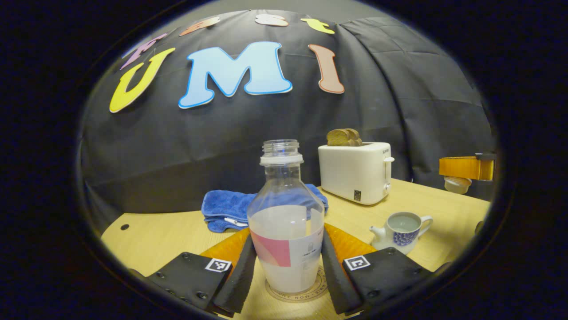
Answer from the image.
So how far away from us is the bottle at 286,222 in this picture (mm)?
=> About 89 mm.
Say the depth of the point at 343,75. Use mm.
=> About 473 mm.
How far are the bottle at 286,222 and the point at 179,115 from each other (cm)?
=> About 47.9 cm.
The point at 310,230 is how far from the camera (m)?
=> About 0.091 m.
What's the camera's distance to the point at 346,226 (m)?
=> About 0.261 m.
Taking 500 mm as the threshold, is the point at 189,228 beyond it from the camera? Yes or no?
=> No.
